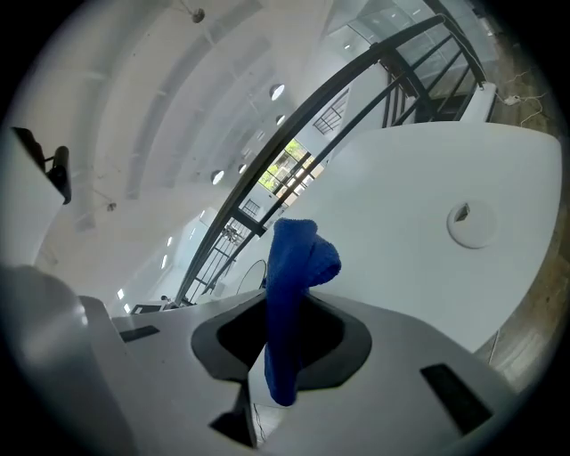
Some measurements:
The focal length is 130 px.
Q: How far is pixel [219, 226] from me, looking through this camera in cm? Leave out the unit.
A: 81.8
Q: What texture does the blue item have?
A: Soft and fuzzy
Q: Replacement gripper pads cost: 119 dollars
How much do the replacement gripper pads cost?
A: The replacement gripper pads cost 119 dollars.
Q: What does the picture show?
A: A gripper's wide-angle view shows a blue cloth held over a white table, with a dark railing and a high white ceiling beyond.
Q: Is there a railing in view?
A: Yes, a dark railing runs past the white table.
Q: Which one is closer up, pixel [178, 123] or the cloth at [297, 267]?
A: cloth at [297, 267]
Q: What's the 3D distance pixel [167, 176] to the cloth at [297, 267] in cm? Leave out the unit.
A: 519.7
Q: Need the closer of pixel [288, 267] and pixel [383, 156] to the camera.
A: pixel [288, 267]
